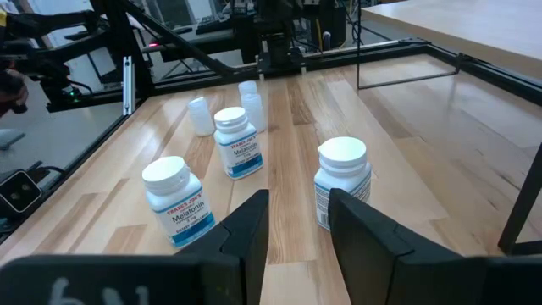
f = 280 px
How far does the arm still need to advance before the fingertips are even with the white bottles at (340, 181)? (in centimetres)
~10.8 centimeters
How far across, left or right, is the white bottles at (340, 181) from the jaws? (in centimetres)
right 4.5 centimeters
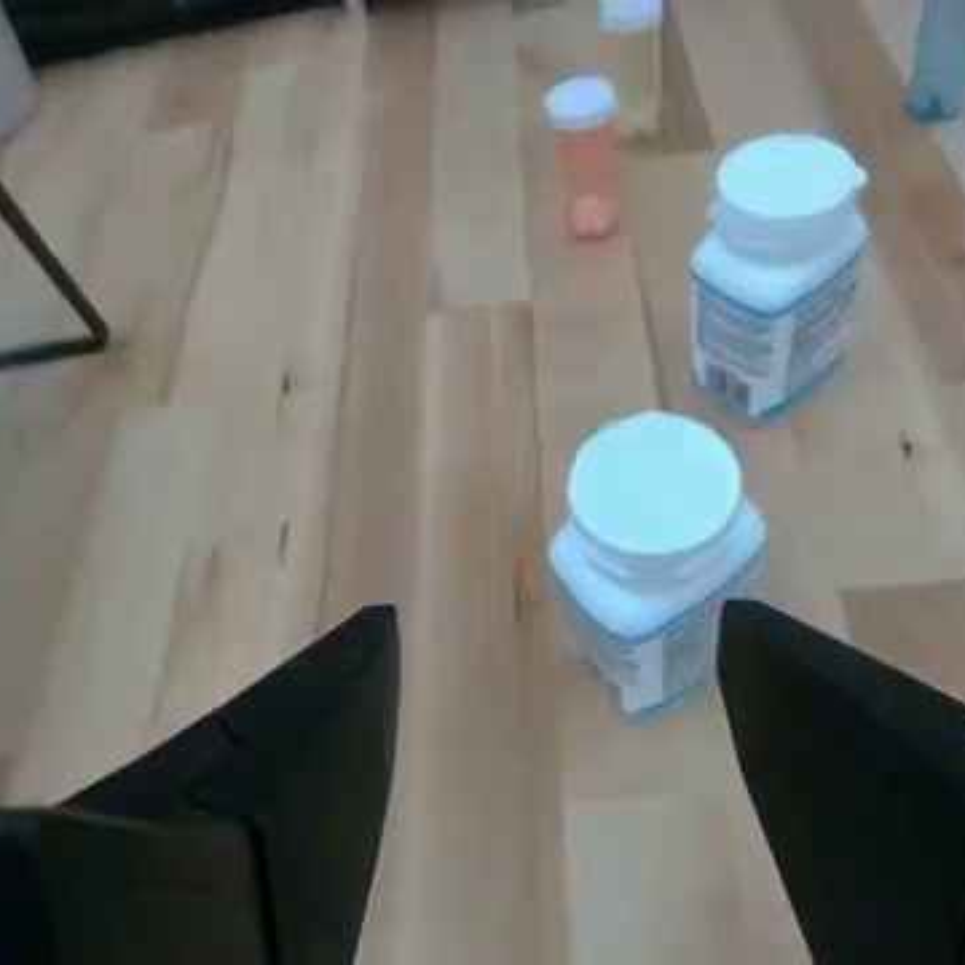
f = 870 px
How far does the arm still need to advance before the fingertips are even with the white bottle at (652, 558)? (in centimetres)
~7.8 centimeters
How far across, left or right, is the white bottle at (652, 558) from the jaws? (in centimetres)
right 2.8 centimeters
